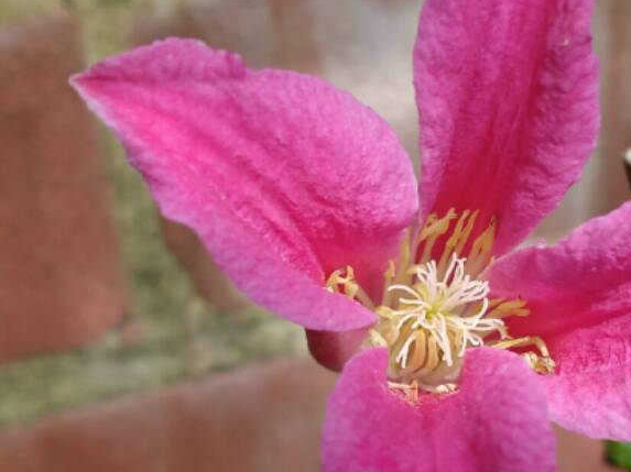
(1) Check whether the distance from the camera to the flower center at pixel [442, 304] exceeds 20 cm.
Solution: No.
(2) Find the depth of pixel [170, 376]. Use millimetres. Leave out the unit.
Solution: 231
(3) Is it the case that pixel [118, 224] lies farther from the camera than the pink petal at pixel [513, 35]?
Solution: Yes.
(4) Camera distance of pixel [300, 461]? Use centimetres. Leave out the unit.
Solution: 24.7
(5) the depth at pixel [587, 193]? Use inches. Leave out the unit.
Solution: 9.9
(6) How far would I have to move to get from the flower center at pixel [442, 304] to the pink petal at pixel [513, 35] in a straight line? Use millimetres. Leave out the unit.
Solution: 28
